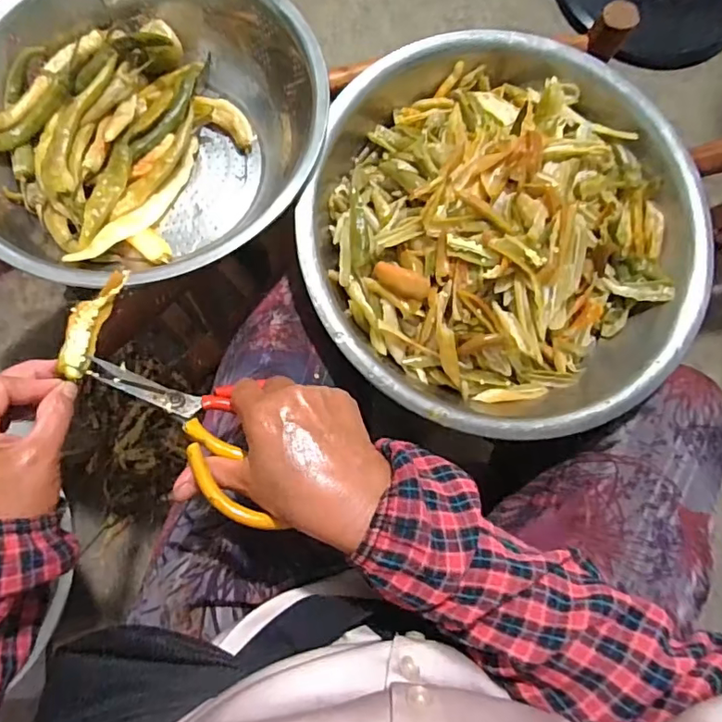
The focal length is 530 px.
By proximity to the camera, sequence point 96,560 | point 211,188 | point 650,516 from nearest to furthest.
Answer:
point 650,516 < point 211,188 < point 96,560

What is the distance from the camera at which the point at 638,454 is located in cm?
48.5

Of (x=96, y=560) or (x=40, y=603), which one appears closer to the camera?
(x=40, y=603)

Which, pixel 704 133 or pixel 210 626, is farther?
pixel 704 133

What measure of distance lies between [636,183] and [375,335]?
27.8 centimetres

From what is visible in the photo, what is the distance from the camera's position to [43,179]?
478 millimetres

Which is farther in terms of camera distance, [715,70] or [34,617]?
[715,70]

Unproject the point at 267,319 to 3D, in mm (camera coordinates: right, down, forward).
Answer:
(-86, -37, 472)

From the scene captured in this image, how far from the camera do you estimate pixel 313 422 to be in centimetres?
32.4

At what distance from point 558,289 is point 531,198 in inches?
3.17

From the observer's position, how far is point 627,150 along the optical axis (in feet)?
1.701

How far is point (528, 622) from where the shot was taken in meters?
0.312

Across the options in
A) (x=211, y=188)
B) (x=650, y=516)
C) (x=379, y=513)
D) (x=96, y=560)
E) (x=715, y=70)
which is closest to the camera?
(x=379, y=513)

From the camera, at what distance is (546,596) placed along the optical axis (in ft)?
1.044

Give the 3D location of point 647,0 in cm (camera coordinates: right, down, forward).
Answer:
(58.1, -74.4, 116.0)

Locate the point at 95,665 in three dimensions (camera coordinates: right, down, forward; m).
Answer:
(-0.184, 0.210, 0.355)

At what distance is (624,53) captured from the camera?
1.202 meters

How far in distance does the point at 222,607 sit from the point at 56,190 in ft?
1.306

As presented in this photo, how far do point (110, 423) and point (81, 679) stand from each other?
1.661 feet

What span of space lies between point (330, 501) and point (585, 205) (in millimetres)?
348

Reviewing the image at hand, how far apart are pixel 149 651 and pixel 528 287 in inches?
15.85

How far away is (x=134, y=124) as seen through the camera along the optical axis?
0.507 metres

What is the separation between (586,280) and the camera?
488 mm
